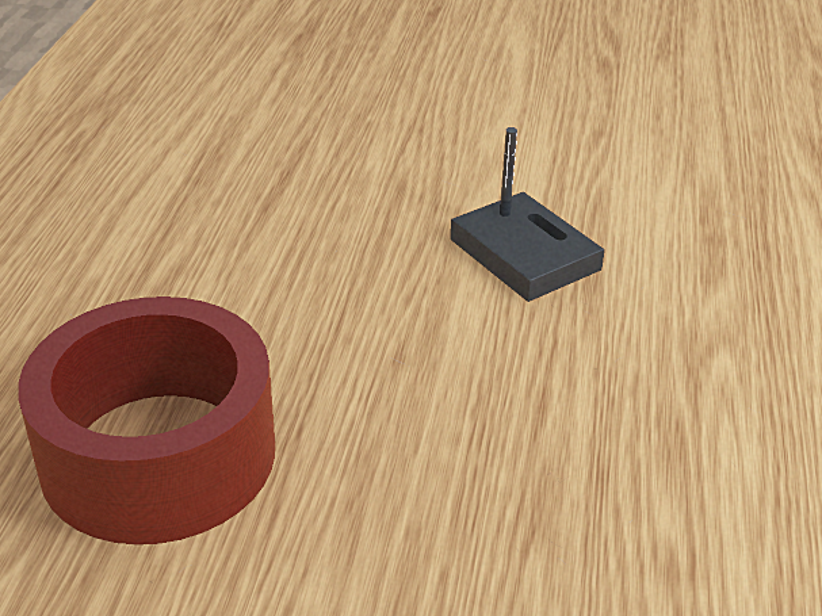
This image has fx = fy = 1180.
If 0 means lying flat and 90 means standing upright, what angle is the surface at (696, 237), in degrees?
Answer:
0
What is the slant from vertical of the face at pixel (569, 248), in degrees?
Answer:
90
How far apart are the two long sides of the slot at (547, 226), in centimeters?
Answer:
0.8
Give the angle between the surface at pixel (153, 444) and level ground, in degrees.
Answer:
0
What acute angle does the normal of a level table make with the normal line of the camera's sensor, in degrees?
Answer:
52
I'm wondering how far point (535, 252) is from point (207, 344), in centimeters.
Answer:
18.8
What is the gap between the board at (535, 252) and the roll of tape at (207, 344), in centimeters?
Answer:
15.3
